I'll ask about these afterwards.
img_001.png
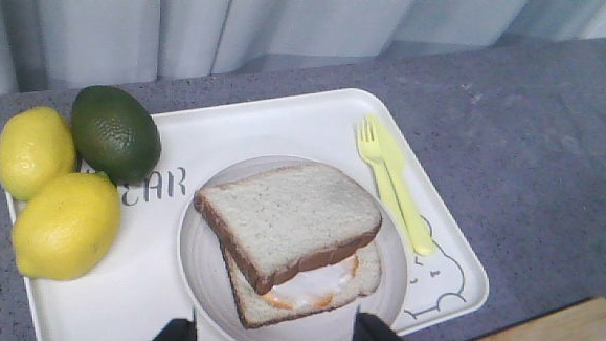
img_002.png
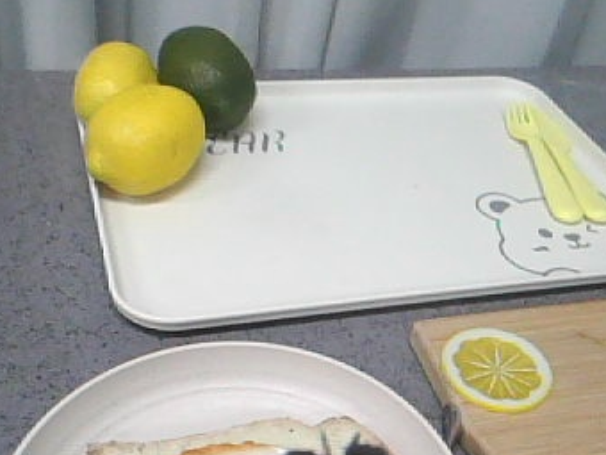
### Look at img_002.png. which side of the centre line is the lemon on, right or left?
right

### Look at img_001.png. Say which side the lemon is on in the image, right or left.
left

